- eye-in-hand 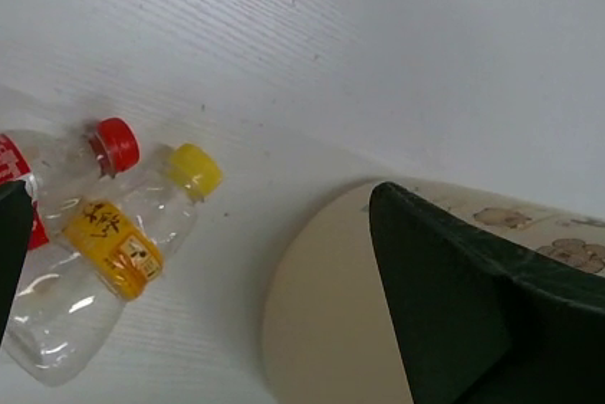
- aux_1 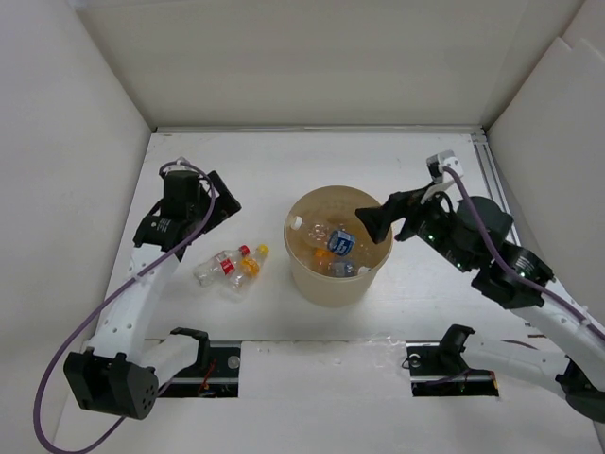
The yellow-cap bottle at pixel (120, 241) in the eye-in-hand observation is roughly 5.3 cm across.
